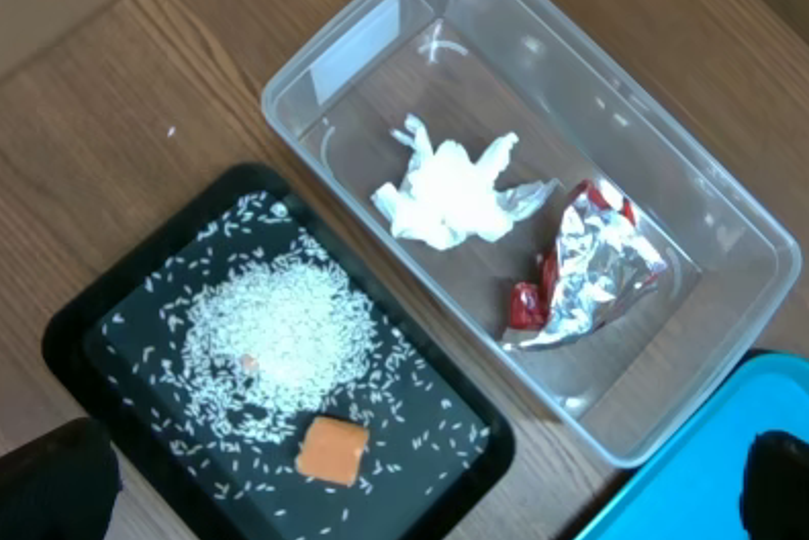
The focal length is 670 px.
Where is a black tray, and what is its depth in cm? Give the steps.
Pixel: (372, 526)
Endpoints: (169, 502), (391, 297)
Size in the image = sqrt((391 - 169)^2 + (502 - 297)^2) = 302 px
Real size ≈ 19.8 cm
Depth = focal length * real size / size in the image = 670 * 19.8 / 302 = 43.9 cm
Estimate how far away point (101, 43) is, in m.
0.492
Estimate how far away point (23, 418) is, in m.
0.437
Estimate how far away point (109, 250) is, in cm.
46.5
